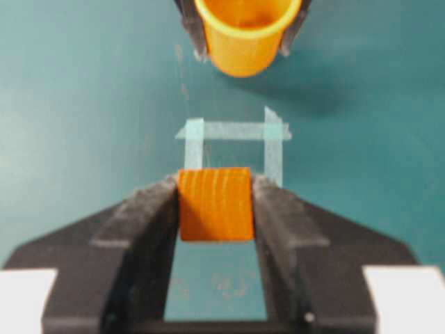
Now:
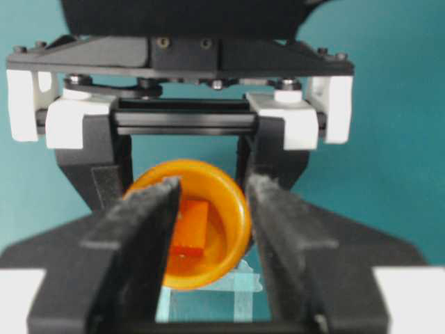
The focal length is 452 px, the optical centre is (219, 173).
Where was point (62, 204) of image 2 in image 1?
[97, 65]
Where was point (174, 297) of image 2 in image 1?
[207, 146]
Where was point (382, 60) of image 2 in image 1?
out of view
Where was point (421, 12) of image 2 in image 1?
out of view
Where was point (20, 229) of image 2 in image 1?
[58, 89]
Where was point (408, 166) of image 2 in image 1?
[434, 22]
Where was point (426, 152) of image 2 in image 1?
out of view
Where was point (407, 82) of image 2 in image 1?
out of view
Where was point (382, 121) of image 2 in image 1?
out of view
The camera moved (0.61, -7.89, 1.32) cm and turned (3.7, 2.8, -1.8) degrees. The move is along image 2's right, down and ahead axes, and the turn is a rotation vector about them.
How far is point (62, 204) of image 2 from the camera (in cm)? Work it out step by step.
Same point in image 1: (97, 65)
Lens distortion: small
With the camera's turn undone = (97, 65) rotated by (-3.7, -2.8, 1.8) degrees = (78, 90)
Disparity in y = 90 - 204 = -114 px
Pixels from centre = 90 - 173 = -83 px
Depth = (focal length × move down - pixels from centre × move ahead) / disparity = (452 × (-7.89) - (-83) × 1.32) / (-114) = (-3566.28 - (-109.56)) / (-114) = -3456.72 / (-114) = 30.3 cm
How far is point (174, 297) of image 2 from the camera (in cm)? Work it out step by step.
Same point in image 1: (207, 146)
Lens distortion: small
With the camera's turn undone = (207, 146) rotated by (-3.7, -2.8, 1.8) degrees = (185, 174)
Disparity in y = 174 - 297 = -123 px
Pixels from centre = 174 - 173 = 1 px
Depth = (focal length × move down - pixels from centre × move ahead) / disparity = (452 × (-7.89) - 1 × 1.32) / (-123) = (-3566.28 - 1.32) / (-123) = -3567.6 / (-123) = 29.0 cm
